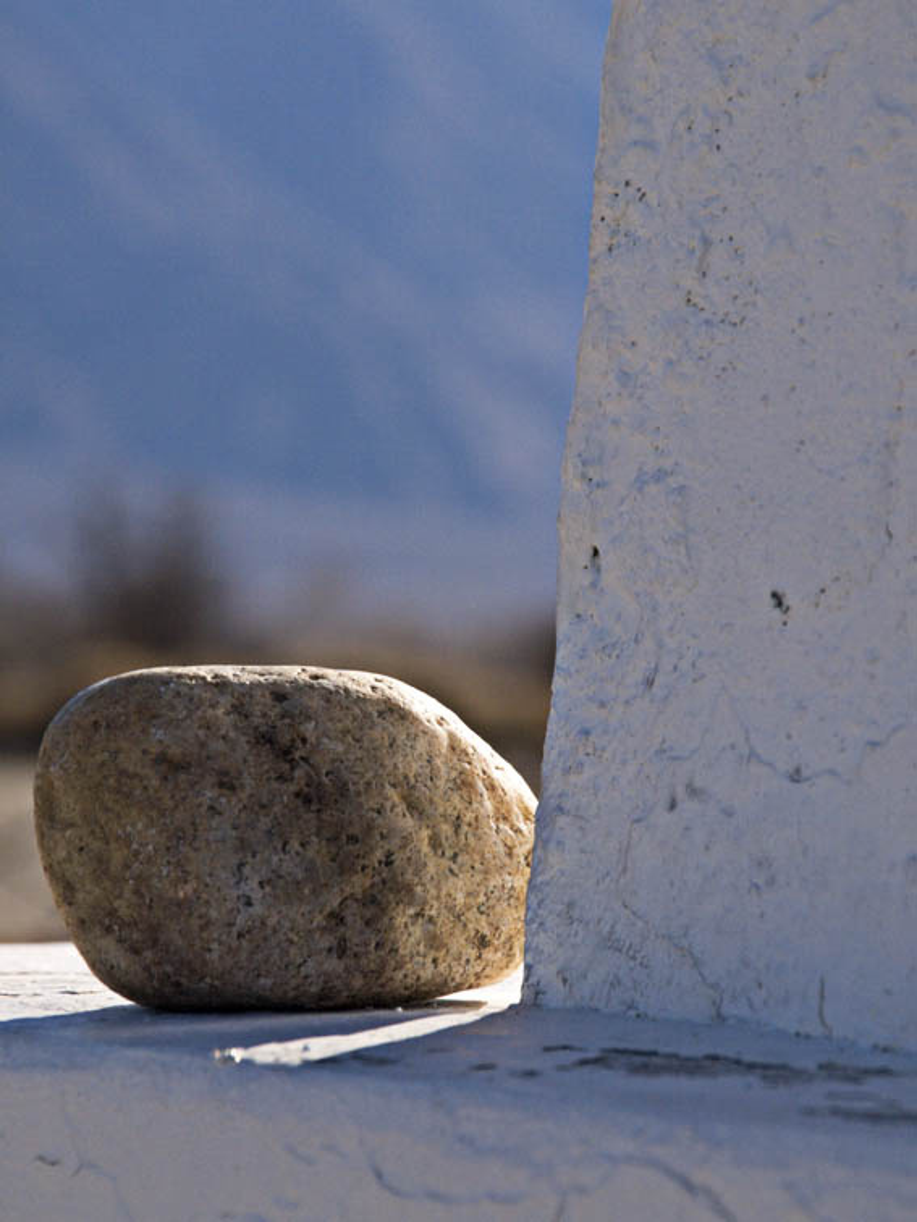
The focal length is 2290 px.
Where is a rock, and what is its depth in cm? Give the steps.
Pixel: (278, 841)
Edge pixels: (36, 807), (526, 875)
Apparent size = sqrt((526 - 36)^2 + (875 - 807)^2) = 495 px
Physical size: about 12.5 cm
Depth = focal length * physical size / apparent size = 2290 * 12.5 / 495 = 57.8 cm
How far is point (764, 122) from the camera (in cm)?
54.0
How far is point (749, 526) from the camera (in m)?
0.530
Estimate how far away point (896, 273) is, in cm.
51.3
